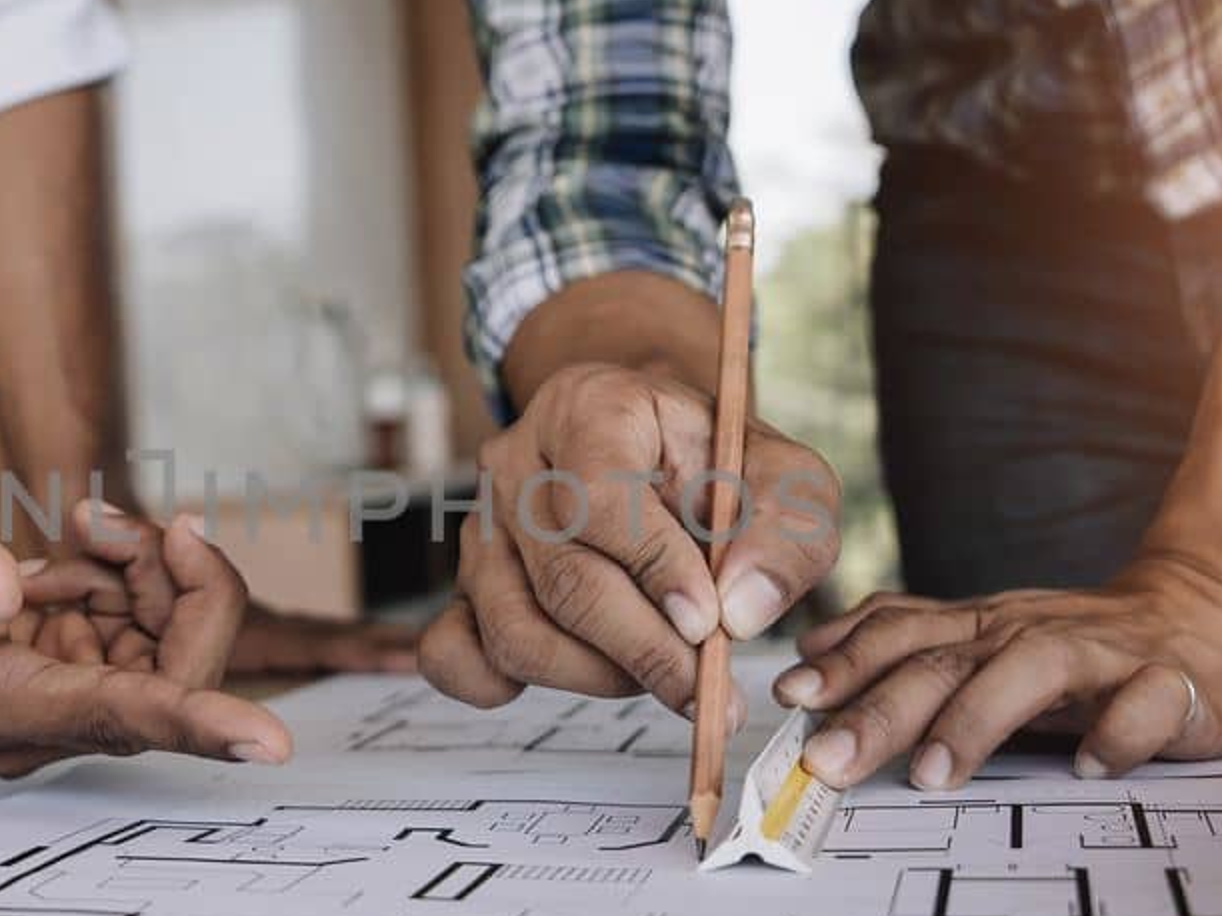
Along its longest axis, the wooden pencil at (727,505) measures 0.170 m.
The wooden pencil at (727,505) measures 0.007 m across.
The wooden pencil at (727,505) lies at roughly 0.620 m from the camera.
